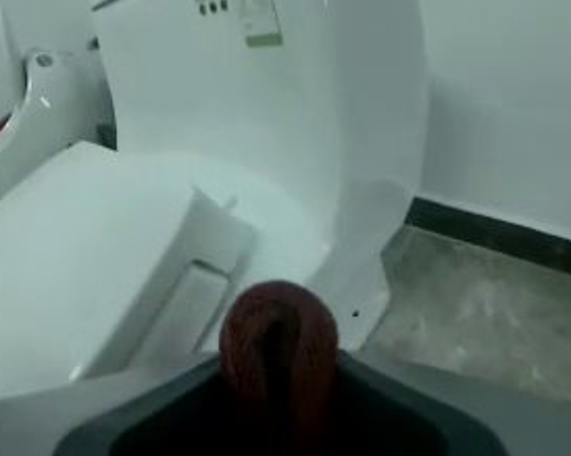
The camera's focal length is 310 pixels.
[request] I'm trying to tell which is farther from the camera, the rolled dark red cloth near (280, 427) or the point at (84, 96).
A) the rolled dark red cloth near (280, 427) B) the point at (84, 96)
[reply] B
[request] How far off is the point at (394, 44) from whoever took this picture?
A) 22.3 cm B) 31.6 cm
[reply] A
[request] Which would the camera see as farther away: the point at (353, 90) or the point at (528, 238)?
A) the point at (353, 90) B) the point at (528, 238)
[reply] B
